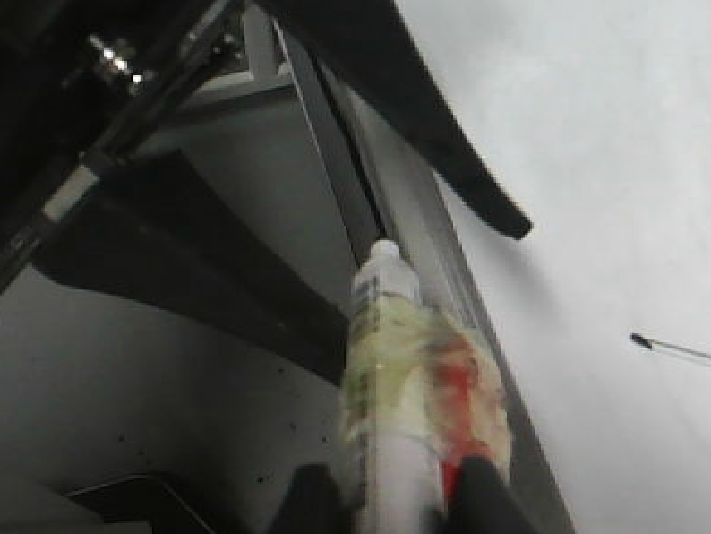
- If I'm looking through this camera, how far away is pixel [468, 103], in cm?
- 27.0 cm.
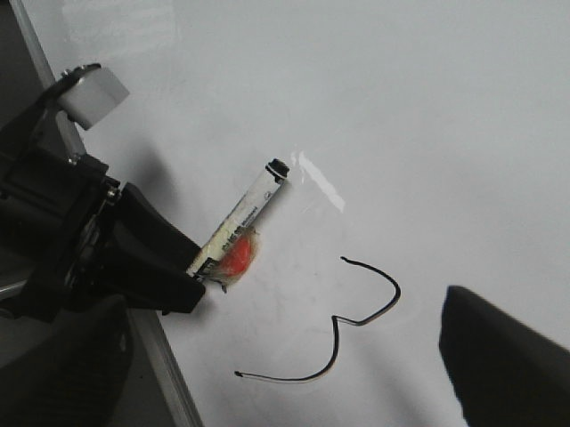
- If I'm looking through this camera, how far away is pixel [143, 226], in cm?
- 29.1 cm.
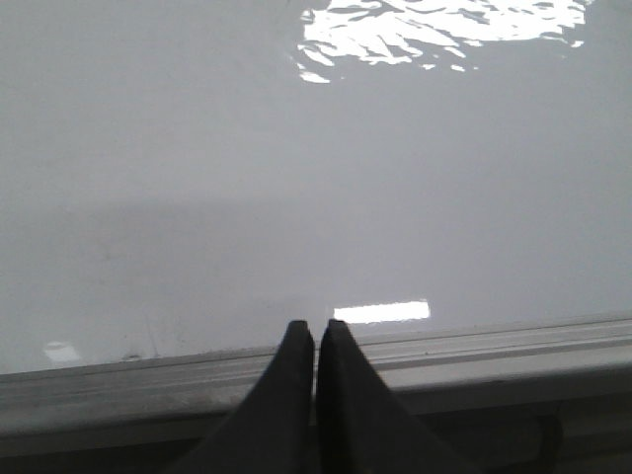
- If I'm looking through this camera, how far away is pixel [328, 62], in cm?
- 19.4 cm.
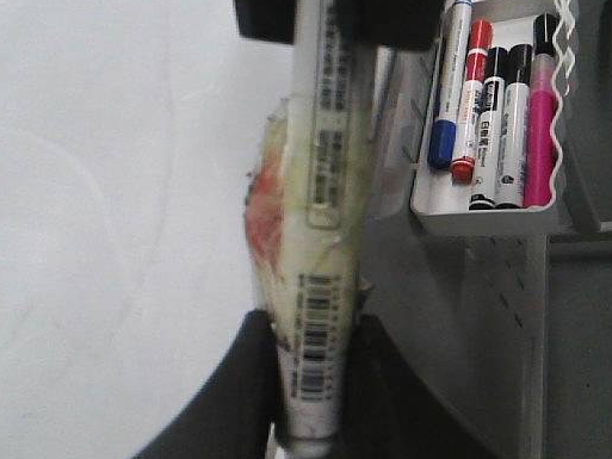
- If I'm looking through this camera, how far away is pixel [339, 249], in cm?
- 9.6 cm.
